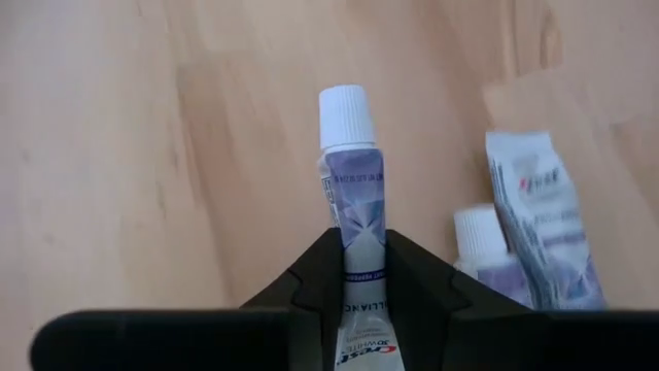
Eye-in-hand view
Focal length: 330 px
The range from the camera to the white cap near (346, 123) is 0.094 m.
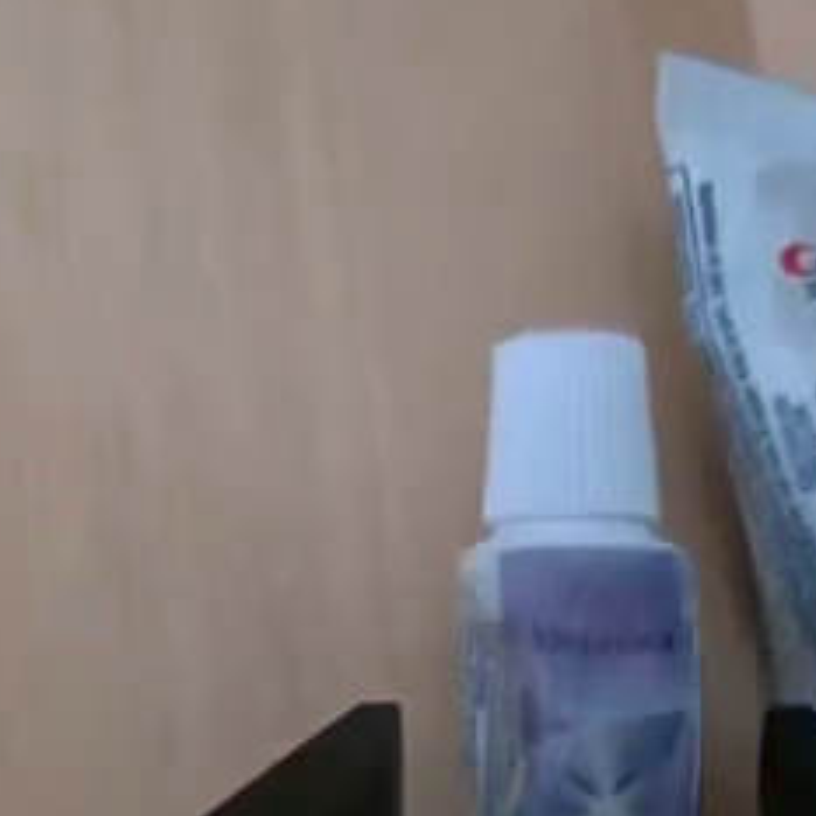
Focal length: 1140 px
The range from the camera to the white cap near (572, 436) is 0.102 m.
